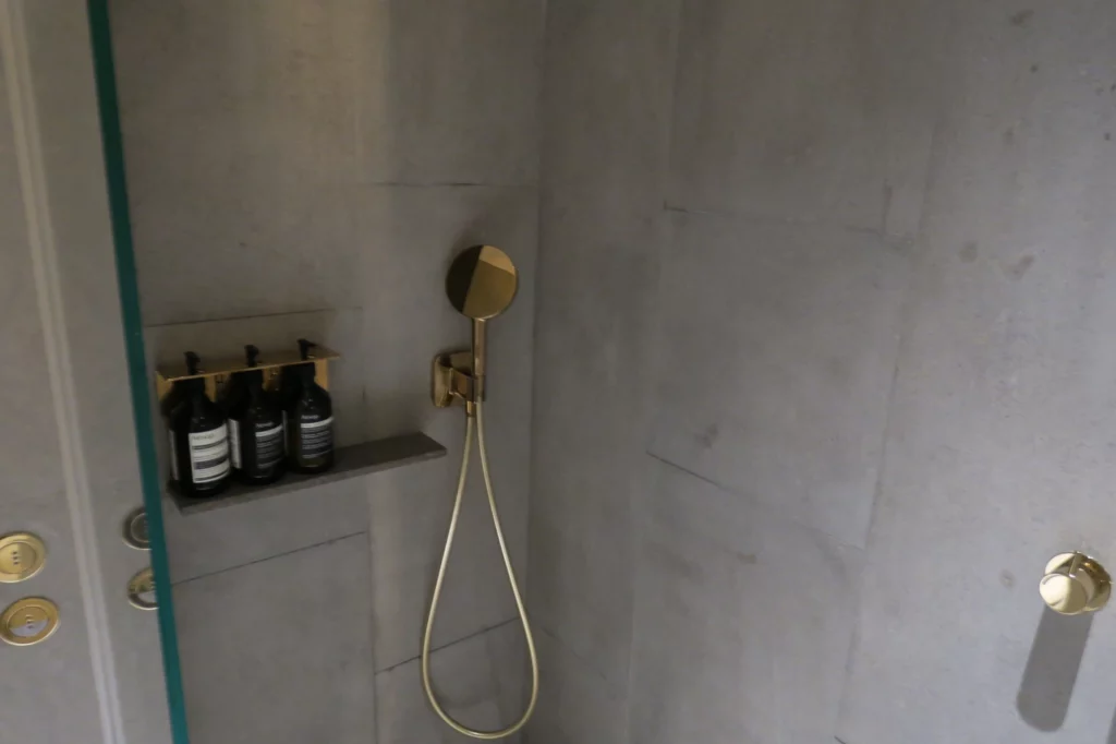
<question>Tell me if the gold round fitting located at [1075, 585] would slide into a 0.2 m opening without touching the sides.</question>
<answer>yep</answer>
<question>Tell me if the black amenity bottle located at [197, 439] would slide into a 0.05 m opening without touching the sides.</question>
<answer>nope</answer>
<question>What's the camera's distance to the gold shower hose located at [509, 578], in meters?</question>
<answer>1.797 m</answer>
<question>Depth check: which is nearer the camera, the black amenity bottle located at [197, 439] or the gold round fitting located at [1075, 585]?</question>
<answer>the gold round fitting</answer>
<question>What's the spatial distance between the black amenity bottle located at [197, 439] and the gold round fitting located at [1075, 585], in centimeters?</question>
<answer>109.5 cm</answer>
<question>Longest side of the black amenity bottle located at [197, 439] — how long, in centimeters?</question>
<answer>20.0 cm</answer>
